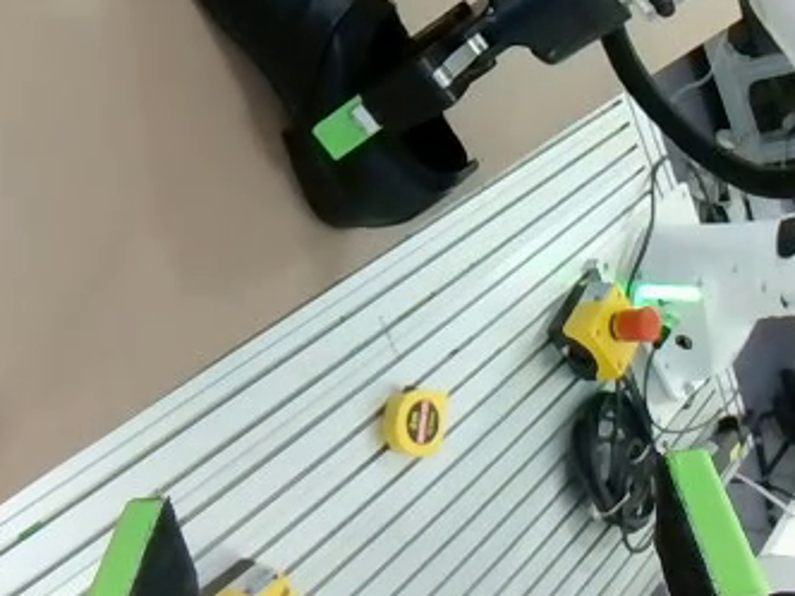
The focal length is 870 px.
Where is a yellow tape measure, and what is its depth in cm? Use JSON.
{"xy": [410, 420], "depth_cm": 75.0}
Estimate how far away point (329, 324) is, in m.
0.722
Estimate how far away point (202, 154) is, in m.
0.496
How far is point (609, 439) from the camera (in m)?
0.929
